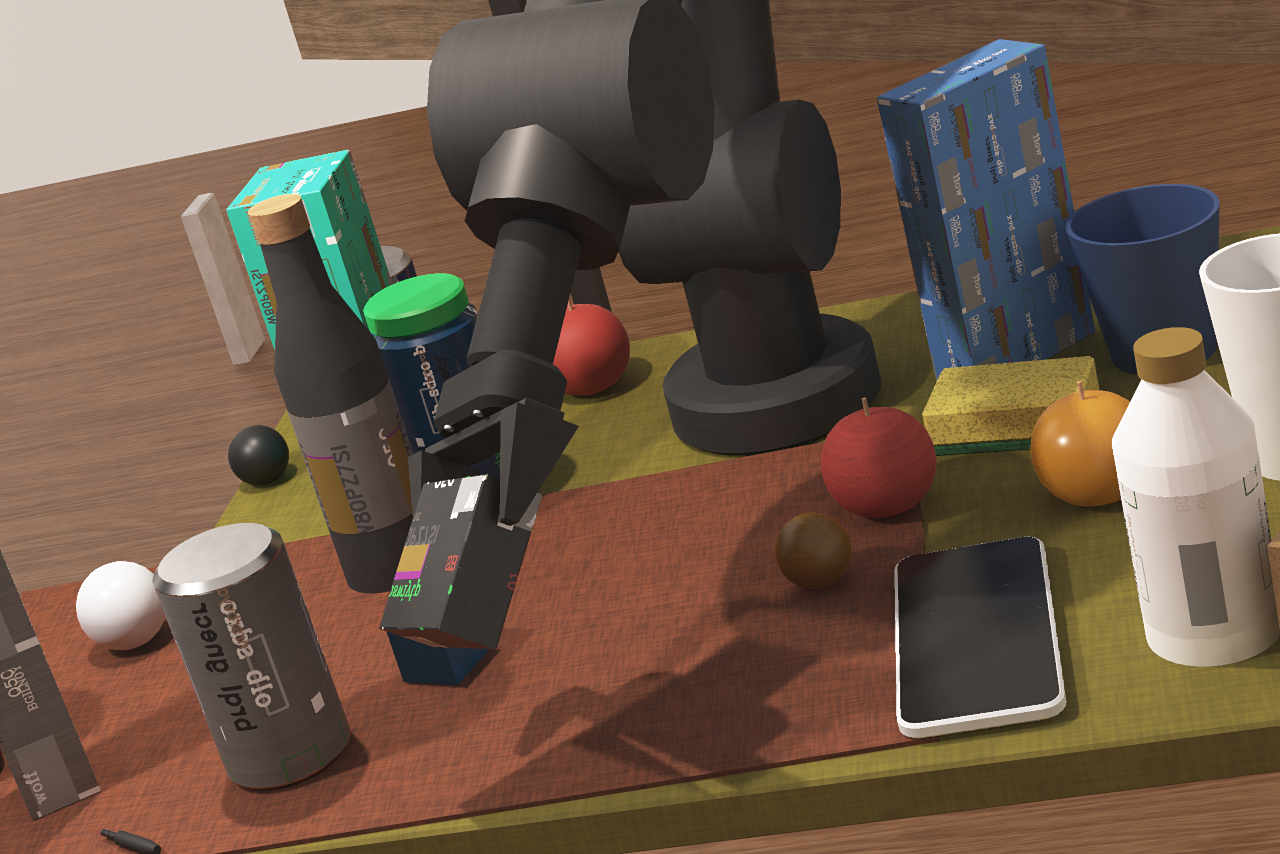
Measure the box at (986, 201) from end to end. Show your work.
True span: about 18.5 cm
Edge pixels: (958, 58), (1018, 361)
Apparent span = sqrt((1018 - 958)^2 + (361 - 58)^2) = 309 px
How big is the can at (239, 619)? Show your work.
True span: about 13.4 cm
Edge pixels: (206, 531), (300, 782)
Apparent span = sqrt((300 - 206)^2 + (782 - 531)^2) = 268 px
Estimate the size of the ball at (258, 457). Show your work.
True span: about 3.9 cm
Edge pixels: (258, 425), (258, 485)
Apparent span = 485 - 425 = 60 px
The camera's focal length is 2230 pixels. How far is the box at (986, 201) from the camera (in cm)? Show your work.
Depth = focal length * true span / apparent span = 2230 * 18.5 / 309 = 133.5 cm
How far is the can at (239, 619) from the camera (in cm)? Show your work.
Depth = focal length * true span / apparent span = 2230 * 13.4 / 268 = 111.5 cm
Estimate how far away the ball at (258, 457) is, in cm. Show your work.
Depth = focal length * true span / apparent span = 2230 * 3.9 / 60 = 144.9 cm
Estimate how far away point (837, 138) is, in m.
4.780
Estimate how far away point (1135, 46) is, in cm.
472.6
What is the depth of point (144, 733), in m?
1.204
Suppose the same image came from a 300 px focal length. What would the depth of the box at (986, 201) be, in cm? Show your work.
Depth = focal length * true span / apparent span = 300 * 18.5 / 309 = 18.0 cm
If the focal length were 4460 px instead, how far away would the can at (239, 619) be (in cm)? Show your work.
Depth = focal length * true span / apparent span = 4460 * 13.4 / 268 = 223.0 cm
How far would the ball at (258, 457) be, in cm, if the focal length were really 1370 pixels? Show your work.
Depth = focal length * true span / apparent span = 1370 * 3.9 / 60 = 89.0 cm
